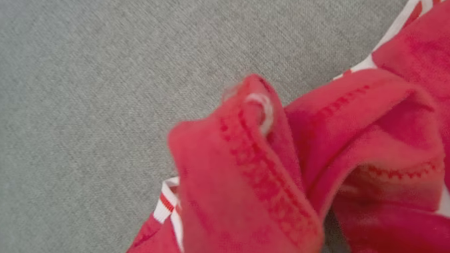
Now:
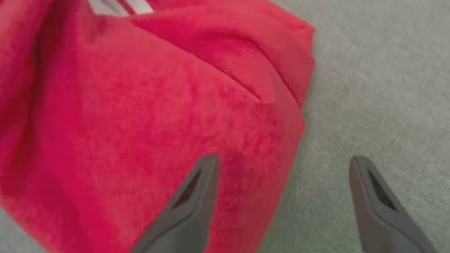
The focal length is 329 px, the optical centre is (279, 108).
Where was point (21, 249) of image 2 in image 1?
out of view
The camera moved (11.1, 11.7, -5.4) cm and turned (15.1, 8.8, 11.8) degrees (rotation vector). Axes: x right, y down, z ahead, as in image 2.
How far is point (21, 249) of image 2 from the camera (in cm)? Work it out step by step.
In image 1: out of view, so can't triangulate
Depth ≈ 16.2 cm
